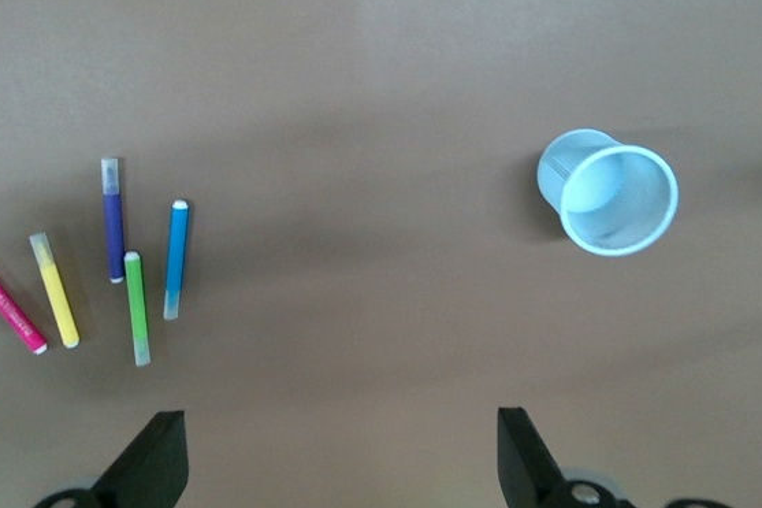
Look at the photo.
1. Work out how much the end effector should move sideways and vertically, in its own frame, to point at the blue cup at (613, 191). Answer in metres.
right: 0.235 metres and up: 0.054 metres
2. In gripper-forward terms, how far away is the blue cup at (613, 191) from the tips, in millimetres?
338 millimetres
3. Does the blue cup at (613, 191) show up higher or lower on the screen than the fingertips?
higher
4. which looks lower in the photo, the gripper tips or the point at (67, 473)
the point at (67, 473)
